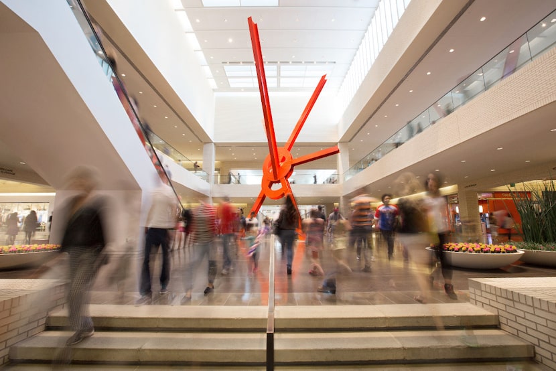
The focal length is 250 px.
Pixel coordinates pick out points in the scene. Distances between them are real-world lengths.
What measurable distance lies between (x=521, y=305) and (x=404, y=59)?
33.1 feet

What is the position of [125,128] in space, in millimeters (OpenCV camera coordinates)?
(-3903, -1467, 6449)

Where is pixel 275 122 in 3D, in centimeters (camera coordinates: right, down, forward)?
(-19, -513, 2039)

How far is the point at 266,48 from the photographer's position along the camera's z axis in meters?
16.1

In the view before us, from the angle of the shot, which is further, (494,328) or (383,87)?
(383,87)

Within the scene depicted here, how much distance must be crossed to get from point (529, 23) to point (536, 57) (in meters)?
4.82

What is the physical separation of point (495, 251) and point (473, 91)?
15.2ft

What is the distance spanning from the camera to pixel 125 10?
29.2ft

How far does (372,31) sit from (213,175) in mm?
14472

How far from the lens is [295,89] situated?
2078 centimetres

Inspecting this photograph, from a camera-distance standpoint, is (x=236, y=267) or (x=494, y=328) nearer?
(x=494, y=328)

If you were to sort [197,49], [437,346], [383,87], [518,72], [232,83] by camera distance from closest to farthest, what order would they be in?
[437,346]
[518,72]
[383,87]
[197,49]
[232,83]

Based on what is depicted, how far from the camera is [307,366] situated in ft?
7.77

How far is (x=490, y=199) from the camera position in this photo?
15.8m

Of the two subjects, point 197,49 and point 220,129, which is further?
point 220,129

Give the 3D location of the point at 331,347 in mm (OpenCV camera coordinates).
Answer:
(518, 1560, 2418)

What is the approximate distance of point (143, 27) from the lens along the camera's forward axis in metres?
10.1

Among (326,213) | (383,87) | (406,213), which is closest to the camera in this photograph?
(406,213)

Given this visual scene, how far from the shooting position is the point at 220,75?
61.6 feet

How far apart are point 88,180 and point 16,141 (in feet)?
16.6

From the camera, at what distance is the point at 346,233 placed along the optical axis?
17.6 ft

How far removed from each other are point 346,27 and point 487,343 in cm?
1645

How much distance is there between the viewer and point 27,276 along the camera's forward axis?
4969 millimetres
